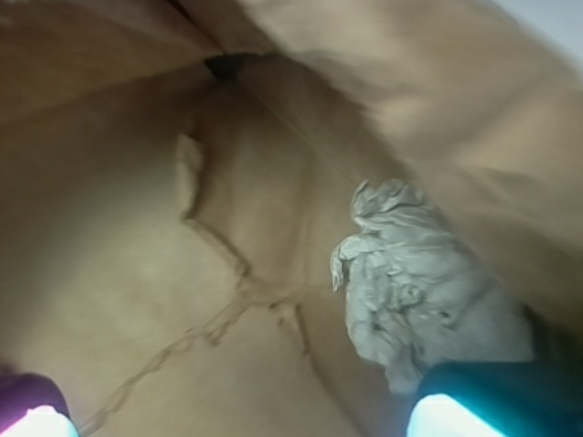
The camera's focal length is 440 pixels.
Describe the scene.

The camera looks into what seems to be a brown paper bag with creased, folded walls. A crumpled whitish wad lies against the right side. Two dark gripper tips with glowing ends show at the bottom corners.

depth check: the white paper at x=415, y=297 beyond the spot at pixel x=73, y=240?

No.

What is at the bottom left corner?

A dark gripper fingertip with a glowing end

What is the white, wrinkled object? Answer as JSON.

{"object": "crumpled paper or tissue"}

